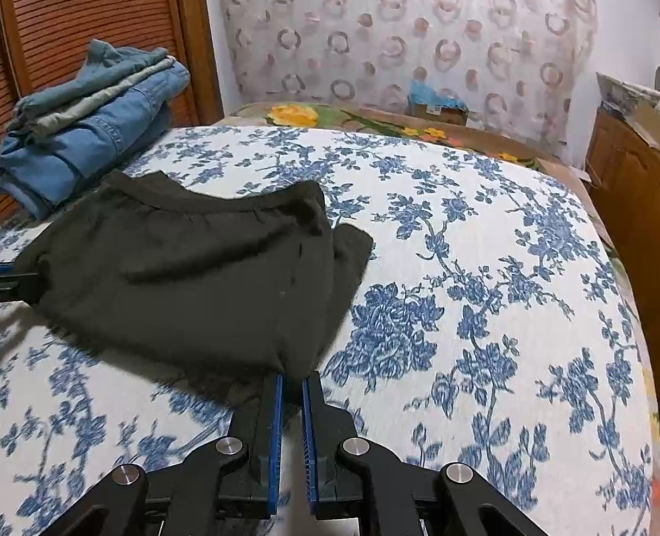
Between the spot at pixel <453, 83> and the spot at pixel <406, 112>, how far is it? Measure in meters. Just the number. 0.35
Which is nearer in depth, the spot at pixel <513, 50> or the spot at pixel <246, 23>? spot at pixel <513, 50>
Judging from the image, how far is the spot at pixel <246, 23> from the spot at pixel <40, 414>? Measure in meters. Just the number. 2.36
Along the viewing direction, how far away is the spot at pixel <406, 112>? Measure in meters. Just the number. 1.81
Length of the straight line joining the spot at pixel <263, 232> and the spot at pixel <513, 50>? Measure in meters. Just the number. 2.03
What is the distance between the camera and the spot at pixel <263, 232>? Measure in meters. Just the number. 0.19
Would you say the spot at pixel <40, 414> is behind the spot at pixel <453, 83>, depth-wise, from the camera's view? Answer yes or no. no
